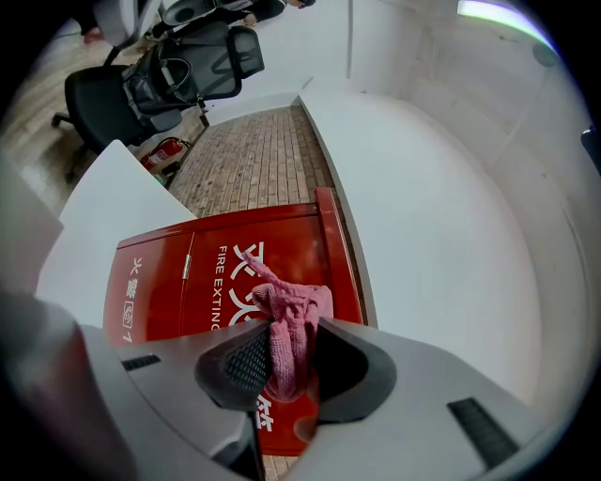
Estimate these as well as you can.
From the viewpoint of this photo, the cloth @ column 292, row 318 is 8.9 cm away.
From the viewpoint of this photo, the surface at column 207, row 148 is 117.8 cm away.
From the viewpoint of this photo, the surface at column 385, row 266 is 43.7 cm away.
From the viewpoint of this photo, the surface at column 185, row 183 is 96.8 cm away.
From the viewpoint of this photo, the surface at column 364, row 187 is 57.8 cm away.
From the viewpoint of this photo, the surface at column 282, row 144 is 101.6 cm away.
